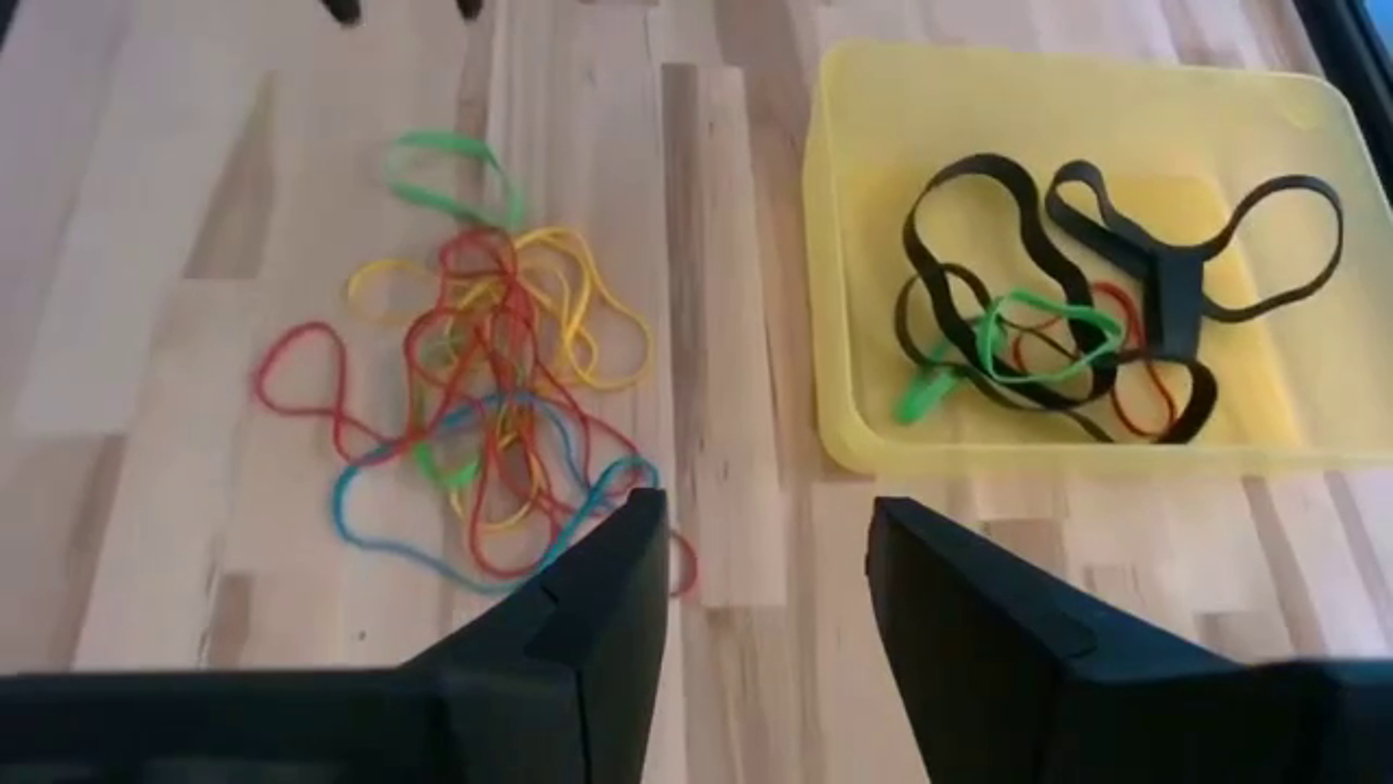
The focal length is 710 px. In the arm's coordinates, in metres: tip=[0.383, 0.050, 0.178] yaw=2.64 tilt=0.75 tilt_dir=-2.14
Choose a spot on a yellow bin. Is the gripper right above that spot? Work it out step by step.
Yellow bin: pixel (1187, 131)
Where the gripper would land: (705, 616)
Error right in the picture ~ 0.244 m
Error up in the picture ~ 0.239 m
Picture right, in the arm's axes = (cos(yaw), sin(yaw)) = (cos(2.64), sin(2.64)) = (-0.877, 0.481)
Picture up, in the arm's axes = (-sin(yaw), cos(yaw)) = (-0.481, -0.877)
Move = error right * picture right + error up * picture up = 0.244 * (-0.877, 0.481) + 0.239 * (-0.481, -0.877) = (-0.329, -0.092) m
Goal = tip + move = (0.383, 0.050) + (-0.329, -0.092) = (0.054, -0.042) m
Distance to move = sqrt((-0.329)**2 + (-0.092)**2) = 0.342 m
Lined up (within 0.02 m)? 0.342 >= 0.02, so no
